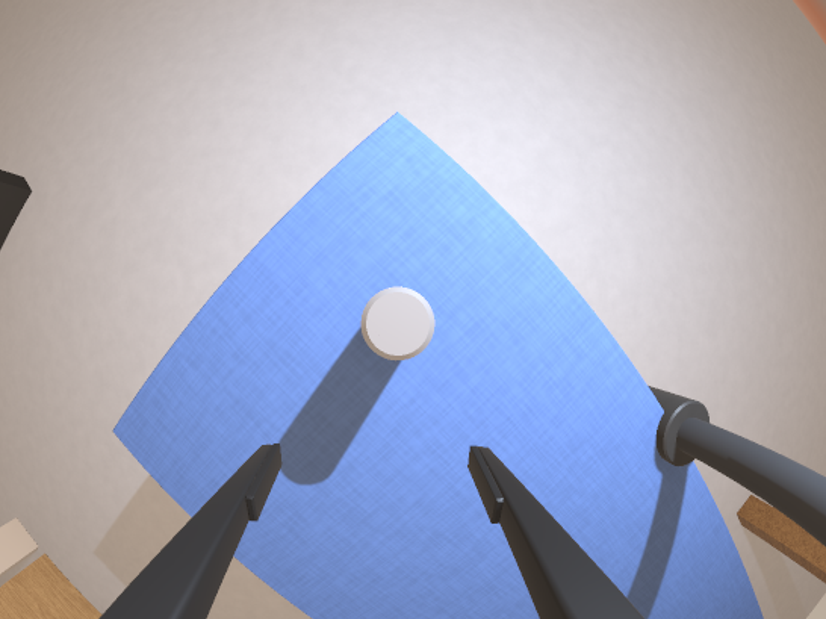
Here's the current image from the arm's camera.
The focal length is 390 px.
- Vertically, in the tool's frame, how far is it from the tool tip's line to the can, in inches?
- Up 0.4 inches.
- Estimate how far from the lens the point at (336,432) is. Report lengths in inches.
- Roughly 16.7 inches.
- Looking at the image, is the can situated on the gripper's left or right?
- Right.
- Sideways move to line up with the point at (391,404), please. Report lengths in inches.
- Right 0.6 inches.
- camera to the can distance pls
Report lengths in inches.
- Roughly 10.9 inches.
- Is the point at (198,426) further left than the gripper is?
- Yes.
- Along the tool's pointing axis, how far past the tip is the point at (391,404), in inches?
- Roughly 11.8 inches.
